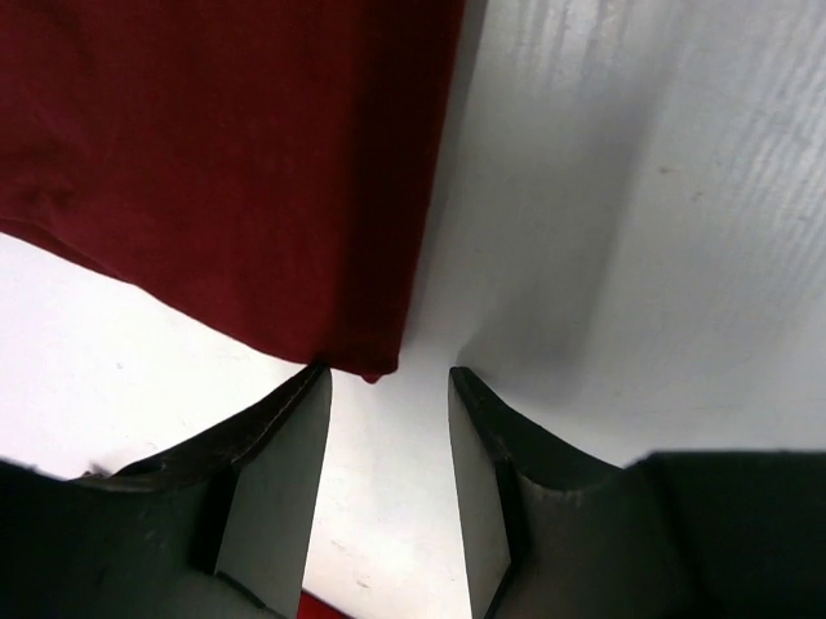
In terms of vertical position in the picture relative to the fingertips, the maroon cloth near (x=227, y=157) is further up.
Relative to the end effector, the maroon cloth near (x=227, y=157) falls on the left.
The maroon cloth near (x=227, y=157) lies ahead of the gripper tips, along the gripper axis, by 0.031 m.
